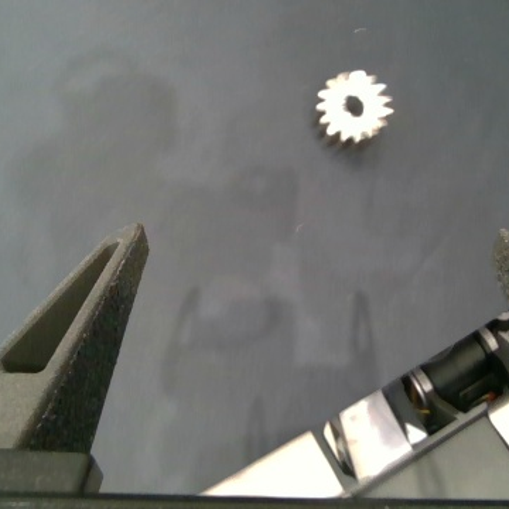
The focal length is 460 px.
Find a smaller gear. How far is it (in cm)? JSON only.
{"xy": [352, 106], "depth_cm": 28.2}
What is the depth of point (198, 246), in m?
0.283
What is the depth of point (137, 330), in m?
0.275
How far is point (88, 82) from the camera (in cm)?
28.3
